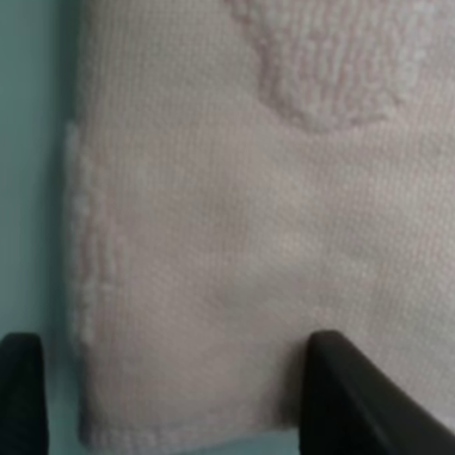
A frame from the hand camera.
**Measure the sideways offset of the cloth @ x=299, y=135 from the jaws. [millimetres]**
right: 20 mm

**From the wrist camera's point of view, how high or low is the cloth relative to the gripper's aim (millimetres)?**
up: 36 mm

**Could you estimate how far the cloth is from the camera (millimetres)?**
110 mm

